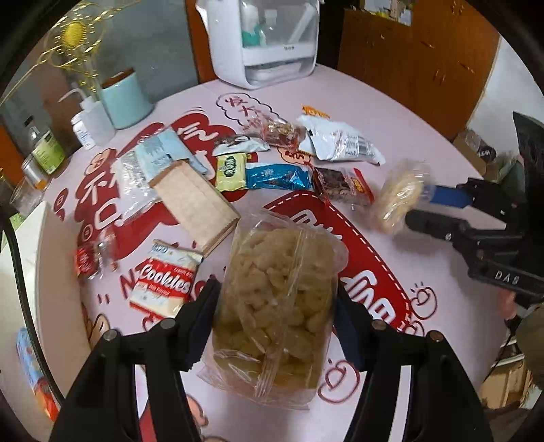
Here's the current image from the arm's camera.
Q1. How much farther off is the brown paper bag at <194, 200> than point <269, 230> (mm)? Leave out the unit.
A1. 116

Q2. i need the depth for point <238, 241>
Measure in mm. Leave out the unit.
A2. 111

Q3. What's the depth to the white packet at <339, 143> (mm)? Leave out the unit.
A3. 245

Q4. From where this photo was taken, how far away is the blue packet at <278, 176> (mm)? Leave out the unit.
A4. 243

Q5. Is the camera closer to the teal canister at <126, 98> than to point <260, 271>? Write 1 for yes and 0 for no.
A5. 0

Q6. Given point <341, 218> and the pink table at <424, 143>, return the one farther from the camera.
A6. pink table at <424, 143>

